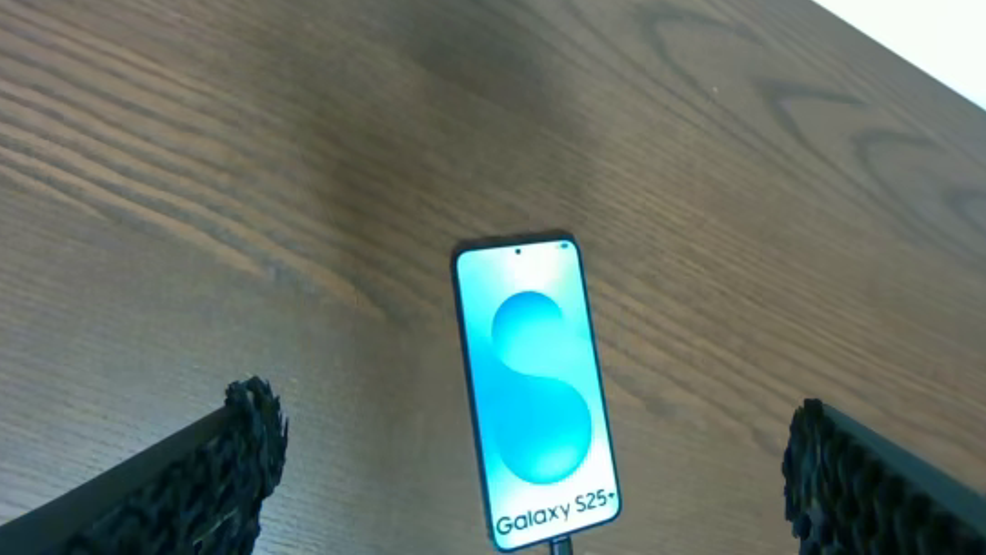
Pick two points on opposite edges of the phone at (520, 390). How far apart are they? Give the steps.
True span ≈ 7.3 cm
Opposite edges: (469, 398), (599, 379)
Span in the image = √((599 − 469)² + (398 − 379)²) = 131 px
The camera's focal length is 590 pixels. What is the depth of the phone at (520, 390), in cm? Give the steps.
Depth = focal length × true span / span in the image = 590 × 7.3 / 131 = 32.9 cm
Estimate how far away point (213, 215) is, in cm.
28.7
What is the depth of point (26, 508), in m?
0.24
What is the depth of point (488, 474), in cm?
30.1
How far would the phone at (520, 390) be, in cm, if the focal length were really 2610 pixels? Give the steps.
Depth = focal length × true span / span in the image = 2610 × 7.3 / 131 = 145.4 cm
